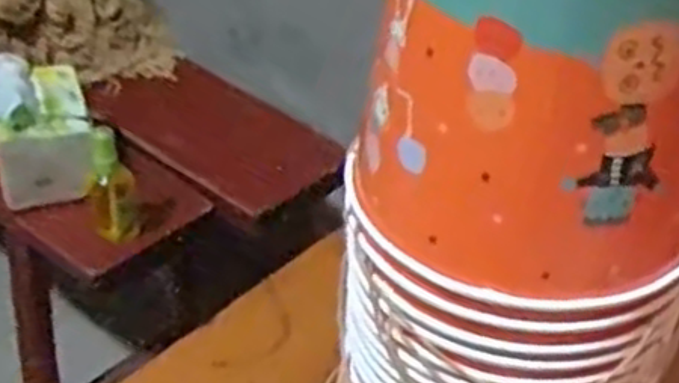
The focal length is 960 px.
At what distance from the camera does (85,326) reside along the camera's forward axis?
43.39 inches

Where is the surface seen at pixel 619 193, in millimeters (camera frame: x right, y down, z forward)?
(107, 1, 360)

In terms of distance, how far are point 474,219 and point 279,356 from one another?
25.5 cm

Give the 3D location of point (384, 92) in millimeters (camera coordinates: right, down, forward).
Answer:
(19, -39, 394)

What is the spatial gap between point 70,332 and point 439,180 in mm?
813

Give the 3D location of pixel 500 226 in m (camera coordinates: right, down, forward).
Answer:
(0.063, 0.014, 0.373)

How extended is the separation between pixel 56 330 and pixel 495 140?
84.7 cm

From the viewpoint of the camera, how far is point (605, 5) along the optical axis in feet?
1.05

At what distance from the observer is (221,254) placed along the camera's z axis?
1130 mm

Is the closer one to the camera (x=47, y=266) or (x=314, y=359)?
(x=314, y=359)

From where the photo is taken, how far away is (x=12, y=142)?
97.6 cm

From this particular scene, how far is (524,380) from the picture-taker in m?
0.42

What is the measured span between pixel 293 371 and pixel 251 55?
95.4 cm

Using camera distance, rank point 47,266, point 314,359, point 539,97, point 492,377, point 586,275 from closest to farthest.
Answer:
point 539,97 < point 586,275 < point 492,377 < point 314,359 < point 47,266

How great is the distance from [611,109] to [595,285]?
0.08 metres

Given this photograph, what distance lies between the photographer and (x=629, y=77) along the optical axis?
333 millimetres

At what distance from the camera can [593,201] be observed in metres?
0.36

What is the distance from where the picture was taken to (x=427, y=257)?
39.5 cm

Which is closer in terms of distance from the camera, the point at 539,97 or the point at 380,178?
the point at 539,97

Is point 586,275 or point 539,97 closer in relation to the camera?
point 539,97

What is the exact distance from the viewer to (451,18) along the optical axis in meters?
0.35

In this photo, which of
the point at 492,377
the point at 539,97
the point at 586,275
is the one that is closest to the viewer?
the point at 539,97

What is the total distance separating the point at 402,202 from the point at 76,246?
692 millimetres
